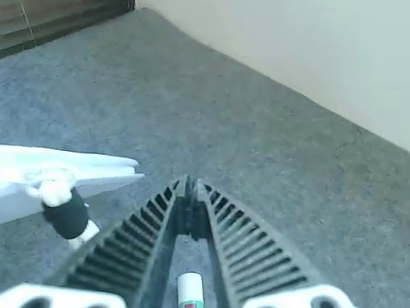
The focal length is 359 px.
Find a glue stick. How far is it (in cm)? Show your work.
Position in the image: (188, 288)
Edge pixels: (177, 290), (202, 290)
Size in pixels = 202 - 177 = 25 px
Actual size ~ 2.0 cm
Depth = focal length * actual size / size in pixels = 359 * 2.0 / 25 = 28.7 cm
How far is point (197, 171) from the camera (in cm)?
39.2
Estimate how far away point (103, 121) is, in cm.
44.5
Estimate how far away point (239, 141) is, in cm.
42.5
